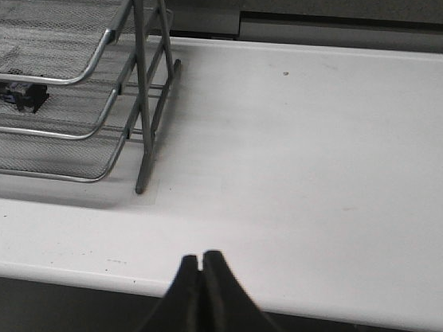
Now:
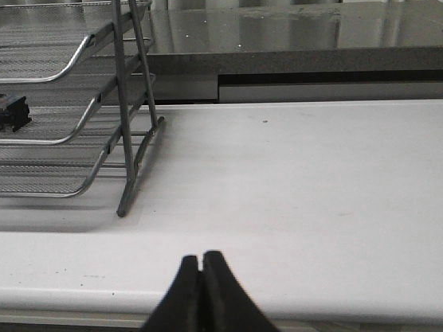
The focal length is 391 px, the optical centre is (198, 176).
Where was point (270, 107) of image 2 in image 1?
[293, 51]
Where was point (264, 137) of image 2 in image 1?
[283, 97]
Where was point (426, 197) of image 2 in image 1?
[430, 193]
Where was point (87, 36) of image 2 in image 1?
[107, 32]
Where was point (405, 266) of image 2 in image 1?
[393, 274]
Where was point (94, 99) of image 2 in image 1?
[114, 90]
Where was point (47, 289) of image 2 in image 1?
[76, 271]
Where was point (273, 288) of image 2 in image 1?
[274, 288]
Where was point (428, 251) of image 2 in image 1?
[417, 259]
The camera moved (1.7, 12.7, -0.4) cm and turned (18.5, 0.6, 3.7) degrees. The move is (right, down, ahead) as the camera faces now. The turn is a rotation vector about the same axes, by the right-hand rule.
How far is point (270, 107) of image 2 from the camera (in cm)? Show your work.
Same point in image 1: (293, 51)
Lens distortion: small
Corrected for the turn = (293, 51) rotated by (-18.5, -0.6, -3.7) degrees = (280, 176)
Shift in y = 176 - 107 = 69 px
Pixels from centre = 176 - 176 = 0 px
Depth = (focal length * move down - pixels from centre * move ahead) / shift = (391 * 12.7 - 0 * (-0.4)) / 69 = (4965.7 - 0) / 69 = 4965.7 / 69 = 72.0 cm
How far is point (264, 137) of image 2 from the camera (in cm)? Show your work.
Same point in image 1: (283, 97)
Lens distortion: small
Corrected for the turn = (283, 97) rotated by (-18.5, -0.6, -3.7) degrees = (276, 219)
Shift in y = 219 - 137 = 82 px
Pixels from centre = 219 - 176 = 43 px
Depth = (focal length * move down - pixels from centre * move ahead) / shift = (391 * 12.7 - 43 * (-0.4)) / 82 = (4965.7 - (-17.2)) / 82 = 4982.9 / 82 = 60.8 cm
